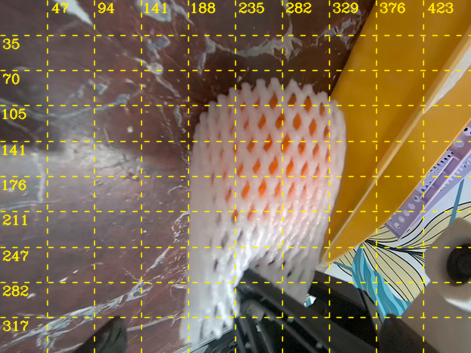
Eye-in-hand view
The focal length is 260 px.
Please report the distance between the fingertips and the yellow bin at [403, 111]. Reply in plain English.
About 5.3 inches from the yellow bin at [403, 111].
